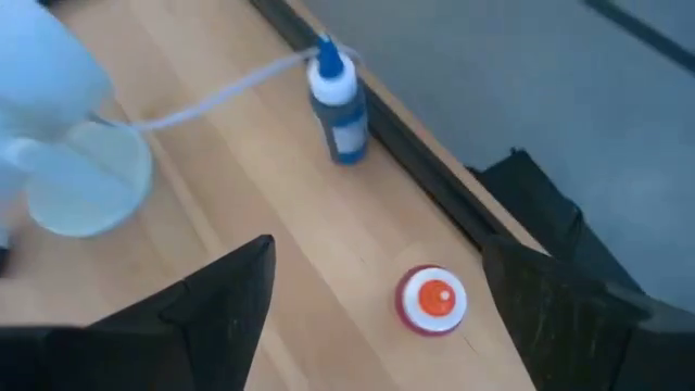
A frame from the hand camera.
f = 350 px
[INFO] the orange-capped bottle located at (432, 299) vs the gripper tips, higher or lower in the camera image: lower
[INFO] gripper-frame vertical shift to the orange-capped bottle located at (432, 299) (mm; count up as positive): -91
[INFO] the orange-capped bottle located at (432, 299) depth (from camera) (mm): 232
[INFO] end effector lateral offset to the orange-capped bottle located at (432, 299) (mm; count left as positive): -46
